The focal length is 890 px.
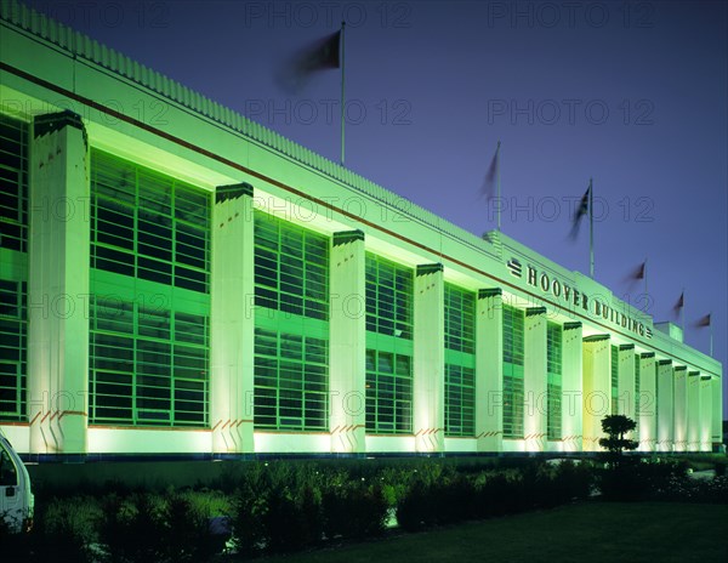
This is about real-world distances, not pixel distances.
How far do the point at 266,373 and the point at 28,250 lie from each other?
1165cm

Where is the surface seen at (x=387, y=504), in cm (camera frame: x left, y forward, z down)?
(-55, 2072, 516)

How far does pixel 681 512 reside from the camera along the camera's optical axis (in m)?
27.8

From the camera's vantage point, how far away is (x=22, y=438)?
22.6 metres

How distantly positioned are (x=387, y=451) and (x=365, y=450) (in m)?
2.92

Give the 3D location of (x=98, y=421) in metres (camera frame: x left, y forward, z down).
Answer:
(7.60, 25.61, 4.02)

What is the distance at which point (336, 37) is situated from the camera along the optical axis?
3400cm

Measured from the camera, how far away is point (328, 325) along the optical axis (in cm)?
3700

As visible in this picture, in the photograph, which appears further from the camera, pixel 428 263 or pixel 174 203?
pixel 428 263

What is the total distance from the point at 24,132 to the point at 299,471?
40.2 ft

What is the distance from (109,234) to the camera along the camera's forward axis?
2636cm

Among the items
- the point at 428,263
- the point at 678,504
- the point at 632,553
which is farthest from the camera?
the point at 428,263

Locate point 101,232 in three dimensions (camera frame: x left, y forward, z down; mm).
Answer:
(7646, 26000, -1430)

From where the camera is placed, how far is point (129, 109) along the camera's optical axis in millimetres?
25766

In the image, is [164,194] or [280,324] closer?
[164,194]

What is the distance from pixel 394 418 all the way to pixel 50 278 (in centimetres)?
2197

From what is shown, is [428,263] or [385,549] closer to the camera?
[385,549]

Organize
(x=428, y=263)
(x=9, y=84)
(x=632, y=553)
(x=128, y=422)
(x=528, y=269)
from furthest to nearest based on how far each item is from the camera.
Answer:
(x=528, y=269) > (x=428, y=263) > (x=128, y=422) > (x=9, y=84) > (x=632, y=553)

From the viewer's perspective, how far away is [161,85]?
90.0 feet

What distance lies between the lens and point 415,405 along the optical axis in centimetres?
4272

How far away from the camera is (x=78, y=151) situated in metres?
23.7

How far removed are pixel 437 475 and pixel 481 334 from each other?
21.7 meters

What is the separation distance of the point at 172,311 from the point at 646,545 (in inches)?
629
